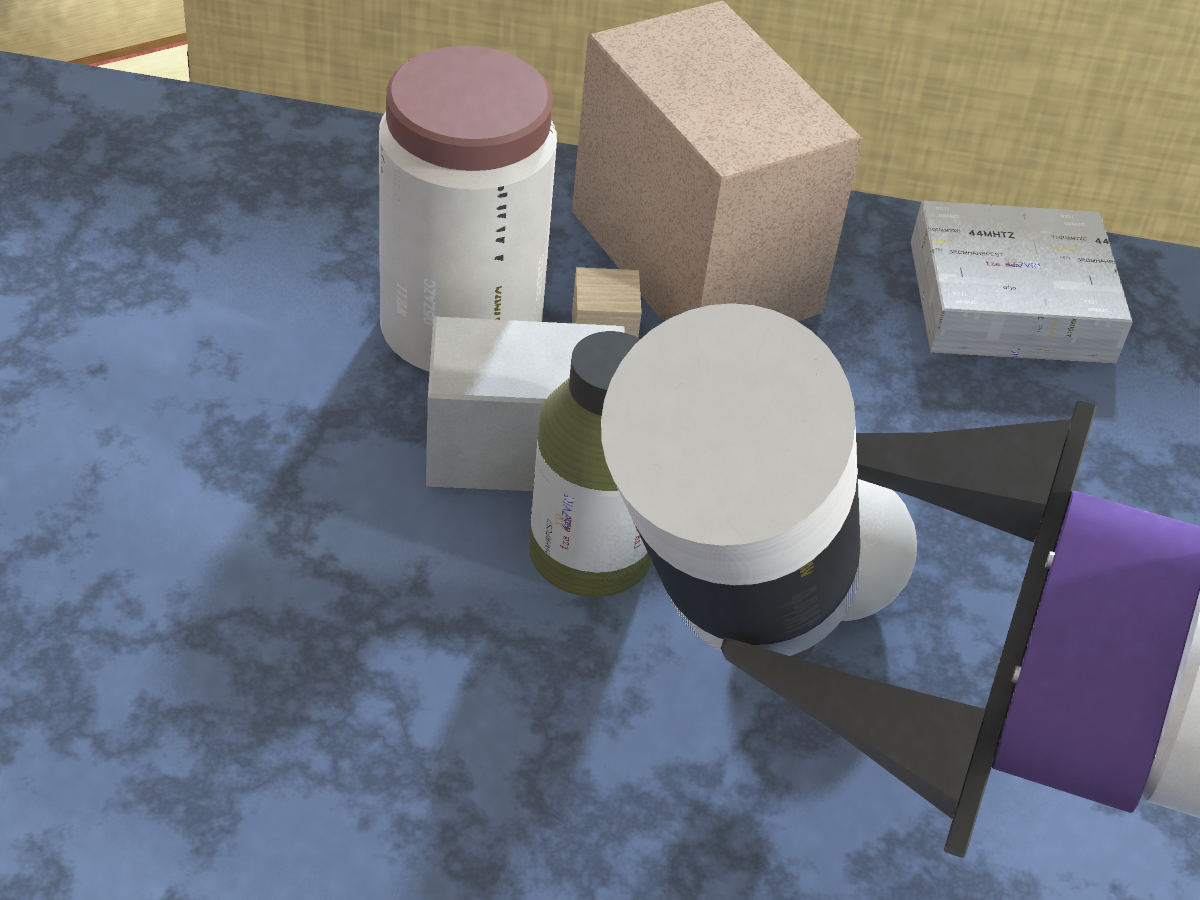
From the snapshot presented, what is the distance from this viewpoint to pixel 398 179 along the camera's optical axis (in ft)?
2.327

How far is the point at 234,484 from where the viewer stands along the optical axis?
72.8 cm

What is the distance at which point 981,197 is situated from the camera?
1315mm

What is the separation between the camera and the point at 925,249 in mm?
833

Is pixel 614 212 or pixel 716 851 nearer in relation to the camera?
pixel 716 851

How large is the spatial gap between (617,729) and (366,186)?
31.9cm

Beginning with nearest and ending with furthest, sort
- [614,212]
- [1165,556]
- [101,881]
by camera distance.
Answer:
[1165,556], [101,881], [614,212]

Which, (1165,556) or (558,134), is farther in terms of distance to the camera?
(558,134)

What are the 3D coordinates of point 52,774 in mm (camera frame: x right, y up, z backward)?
(-187, -111, -631)

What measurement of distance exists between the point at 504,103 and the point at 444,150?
0.033 m

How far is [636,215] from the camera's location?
80.2 cm

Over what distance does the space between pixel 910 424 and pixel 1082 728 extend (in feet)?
0.973

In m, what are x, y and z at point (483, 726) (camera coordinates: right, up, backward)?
(-0.042, -0.099, -0.659)

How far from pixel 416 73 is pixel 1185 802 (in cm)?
39.5

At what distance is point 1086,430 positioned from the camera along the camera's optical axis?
53.4cm

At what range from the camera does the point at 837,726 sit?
1.708 ft

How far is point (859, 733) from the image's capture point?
0.513 metres

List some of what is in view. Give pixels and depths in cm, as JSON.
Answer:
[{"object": "block", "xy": [607, 298], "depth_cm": 78.0}, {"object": "box", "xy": [711, 165], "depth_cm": 73.3}]
